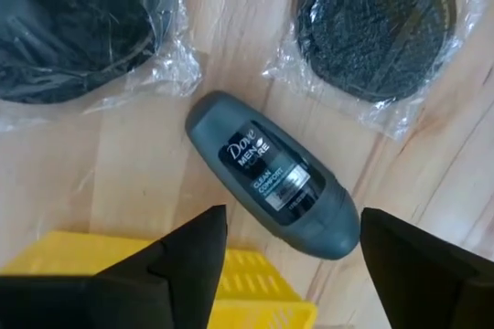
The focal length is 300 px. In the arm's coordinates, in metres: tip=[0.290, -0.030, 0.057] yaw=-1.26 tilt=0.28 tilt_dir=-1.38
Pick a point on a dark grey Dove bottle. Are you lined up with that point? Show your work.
Dark grey Dove bottle: pixel (274, 186)
Where the gripper would land: (266, 175)
Offset right in the picture ~ 0.004 m
Offset up in the picture ~ -0.006 m
Picture right, in the arm's axes = (cos(yaw), sin(yaw)) = (cos(-1.26), sin(-1.26)) = (0.306, -0.952)
Picture up, in the arm's axes = (-sin(yaw), cos(yaw)) = (0.952, 0.306)
Move = offset right * picture right + offset up * picture up = 0.004 * (0.306, -0.952) + (-0.006) * (0.952, 0.306) = (-0.004, -0.006) m
New position = tip + move = (0.290, -0.030) + (-0.004, -0.006) = (0.286, -0.036) m
Length of the move = sqrt((-0.004)**2 + (-0.006)**2) = 0.007 m
Lined up (within 0.02 m)? 0.007 < 0.02, so yes
